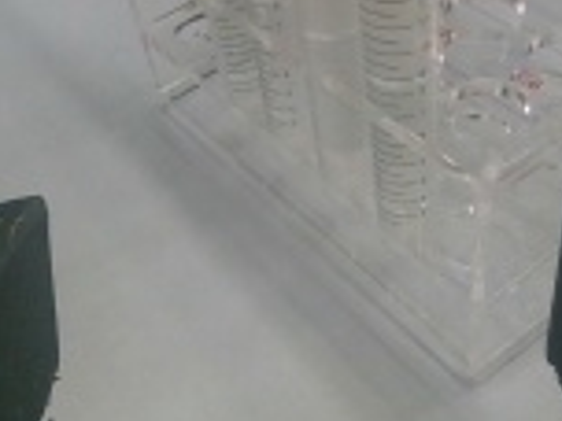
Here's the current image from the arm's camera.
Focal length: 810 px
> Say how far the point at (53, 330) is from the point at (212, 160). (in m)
0.169 metres
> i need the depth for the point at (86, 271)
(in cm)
24.0 centimetres
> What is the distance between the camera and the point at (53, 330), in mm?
100 millimetres
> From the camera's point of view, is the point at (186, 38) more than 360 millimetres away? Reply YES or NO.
NO
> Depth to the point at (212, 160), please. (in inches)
10.4 inches
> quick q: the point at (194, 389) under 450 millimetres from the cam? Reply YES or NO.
YES
